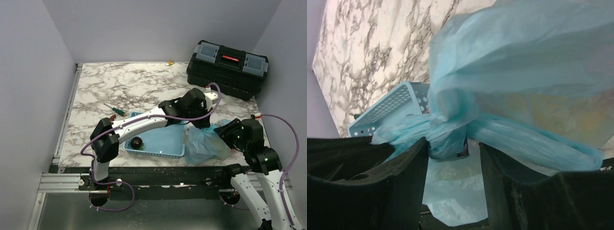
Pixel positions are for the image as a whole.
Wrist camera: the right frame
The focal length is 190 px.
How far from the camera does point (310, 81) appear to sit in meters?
0.86

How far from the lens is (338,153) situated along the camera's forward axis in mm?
134

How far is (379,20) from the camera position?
0.46m

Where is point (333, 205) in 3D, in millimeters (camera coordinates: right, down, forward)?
(-31, 21, 45)

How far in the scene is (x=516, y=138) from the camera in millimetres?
124

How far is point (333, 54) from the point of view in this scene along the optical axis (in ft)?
2.19

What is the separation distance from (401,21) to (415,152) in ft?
1.29

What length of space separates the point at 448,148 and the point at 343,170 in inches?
3.25

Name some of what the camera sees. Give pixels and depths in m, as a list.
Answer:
- knot (447, 136): 0.128 m

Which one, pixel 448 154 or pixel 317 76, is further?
pixel 317 76

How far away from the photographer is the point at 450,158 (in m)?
0.14

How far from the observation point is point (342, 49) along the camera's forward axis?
24.27 inches

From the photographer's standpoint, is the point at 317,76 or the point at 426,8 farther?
the point at 317,76

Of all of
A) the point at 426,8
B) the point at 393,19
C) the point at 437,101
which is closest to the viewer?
the point at 437,101

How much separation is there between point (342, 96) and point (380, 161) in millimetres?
665

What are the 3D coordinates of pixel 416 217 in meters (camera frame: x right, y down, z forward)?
(-0.026, 0.059, 0.108)

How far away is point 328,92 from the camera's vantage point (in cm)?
77.0

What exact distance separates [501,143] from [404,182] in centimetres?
6.7
